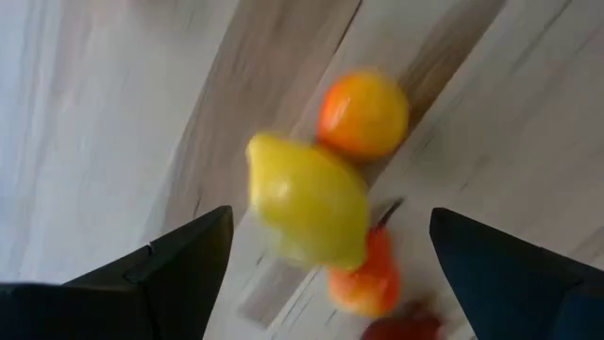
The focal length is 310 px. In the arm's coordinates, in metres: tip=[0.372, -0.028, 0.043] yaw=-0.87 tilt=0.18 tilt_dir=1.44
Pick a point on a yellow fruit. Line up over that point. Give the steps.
Yellow fruit: at (307, 204)
Going straight down, the gripper lands at: (332, 225)
Gap right in the picture ≈ -0.009 m
Gap up in the picture ≈ 0.008 m
Picture right, in the arm's axes = (cos(yaw), sin(yaw)) = (cos(-0.87), sin(-0.87)) = (0.645, -0.764)
Picture up, in the arm's axes = (-sin(yaw), cos(yaw)) = (0.764, 0.645)
Move = gap right × picture right + gap up × picture up = -0.009 × (0.645, -0.764) + 0.008 × (0.764, 0.645) = (0.000, 0.012) m
Target = tip + move = (0.372, -0.028) + (0.000, 0.012) = (0.372, -0.016) m
Length of the move = √(0.000² + 0.012²) = 0.012 m
Already lined up (within 0.02 m)? 0.012 < 0.02, so yes
